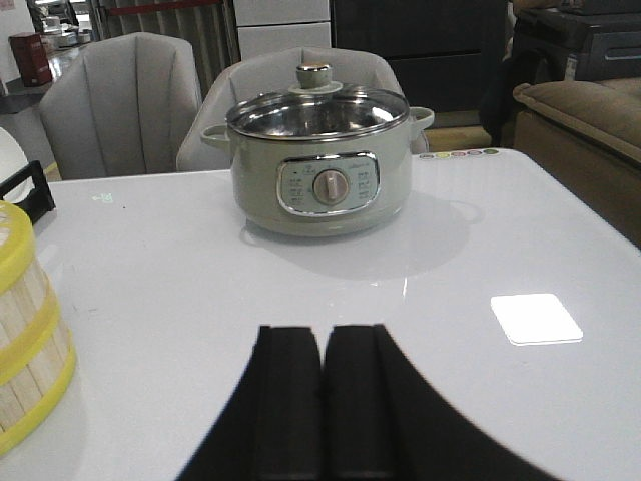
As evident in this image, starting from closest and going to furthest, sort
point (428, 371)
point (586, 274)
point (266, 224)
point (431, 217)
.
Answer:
point (428, 371), point (586, 274), point (266, 224), point (431, 217)

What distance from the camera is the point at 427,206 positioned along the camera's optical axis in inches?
27.69

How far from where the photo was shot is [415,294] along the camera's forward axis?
51.8cm

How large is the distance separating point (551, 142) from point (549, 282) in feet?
3.616

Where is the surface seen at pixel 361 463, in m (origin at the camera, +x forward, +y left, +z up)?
(0.079, -0.007, -0.037)

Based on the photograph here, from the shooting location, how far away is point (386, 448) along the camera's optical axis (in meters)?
0.082

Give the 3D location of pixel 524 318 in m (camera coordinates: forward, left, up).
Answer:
(0.473, -0.197, -0.085)

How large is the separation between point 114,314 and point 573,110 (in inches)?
52.19

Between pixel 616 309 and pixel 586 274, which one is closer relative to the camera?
pixel 616 309

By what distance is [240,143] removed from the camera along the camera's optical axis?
598 mm

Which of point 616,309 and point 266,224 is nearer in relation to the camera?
point 616,309

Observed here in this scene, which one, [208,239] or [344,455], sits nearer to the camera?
[344,455]

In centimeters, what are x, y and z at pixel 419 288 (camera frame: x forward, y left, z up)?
(52.7, -10.9, -6.3)

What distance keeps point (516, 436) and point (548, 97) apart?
1378 mm

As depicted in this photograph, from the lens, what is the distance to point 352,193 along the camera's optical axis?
576 mm

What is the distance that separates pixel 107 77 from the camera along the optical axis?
1.494m

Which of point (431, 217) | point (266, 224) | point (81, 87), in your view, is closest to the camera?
point (266, 224)

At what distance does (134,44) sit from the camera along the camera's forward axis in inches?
59.00

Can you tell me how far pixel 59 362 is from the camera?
427 millimetres

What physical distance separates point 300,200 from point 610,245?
1.202 ft

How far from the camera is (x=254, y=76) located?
1.017 metres

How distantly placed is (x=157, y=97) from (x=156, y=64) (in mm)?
95

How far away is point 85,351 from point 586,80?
1.768m
